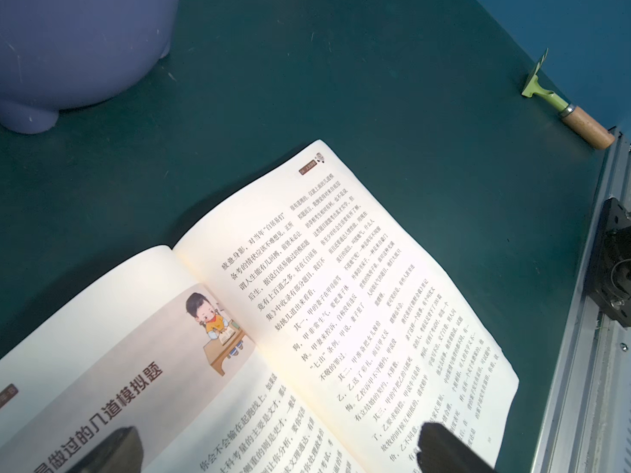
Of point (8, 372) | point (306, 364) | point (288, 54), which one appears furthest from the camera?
point (288, 54)

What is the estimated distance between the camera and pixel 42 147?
0.166 metres

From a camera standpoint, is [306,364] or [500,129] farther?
[500,129]

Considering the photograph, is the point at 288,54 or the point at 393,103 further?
the point at 393,103

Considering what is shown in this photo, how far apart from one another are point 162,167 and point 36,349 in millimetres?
126

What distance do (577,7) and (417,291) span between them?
0.520 meters

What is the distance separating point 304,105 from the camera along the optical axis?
0.275m

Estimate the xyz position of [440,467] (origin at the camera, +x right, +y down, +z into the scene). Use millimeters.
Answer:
(33, 59, 79)

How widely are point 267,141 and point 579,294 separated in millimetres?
392

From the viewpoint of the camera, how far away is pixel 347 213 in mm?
250

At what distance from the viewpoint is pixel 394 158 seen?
0.305 m

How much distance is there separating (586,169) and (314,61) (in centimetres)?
44.0

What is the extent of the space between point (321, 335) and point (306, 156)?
0.139 metres

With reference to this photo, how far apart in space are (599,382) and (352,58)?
0.415 meters

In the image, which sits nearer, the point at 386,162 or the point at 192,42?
the point at 192,42

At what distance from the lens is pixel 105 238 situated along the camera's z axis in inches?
6.52

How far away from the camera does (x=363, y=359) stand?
0.201 metres

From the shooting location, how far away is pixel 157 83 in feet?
0.710

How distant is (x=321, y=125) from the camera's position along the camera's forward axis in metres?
0.276

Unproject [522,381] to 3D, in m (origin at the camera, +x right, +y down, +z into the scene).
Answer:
(0.190, 0.127, 0.284)

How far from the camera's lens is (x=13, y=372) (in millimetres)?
107

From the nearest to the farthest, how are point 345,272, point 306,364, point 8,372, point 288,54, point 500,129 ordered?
point 8,372 → point 306,364 → point 345,272 → point 288,54 → point 500,129

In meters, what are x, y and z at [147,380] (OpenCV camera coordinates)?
(-0.079, 0.063, 0.123)
